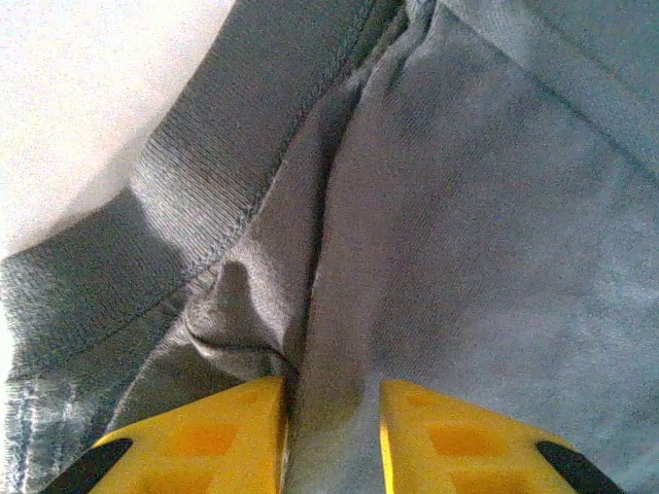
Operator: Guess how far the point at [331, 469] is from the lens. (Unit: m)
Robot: 0.101 meters.
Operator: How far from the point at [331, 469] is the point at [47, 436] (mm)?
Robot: 67 millimeters.
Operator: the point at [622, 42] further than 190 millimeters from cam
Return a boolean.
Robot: False
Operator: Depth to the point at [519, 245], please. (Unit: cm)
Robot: 10.2 centimeters.
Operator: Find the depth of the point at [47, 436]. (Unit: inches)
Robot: 3.6 inches.
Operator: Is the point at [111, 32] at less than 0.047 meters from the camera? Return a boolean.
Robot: False
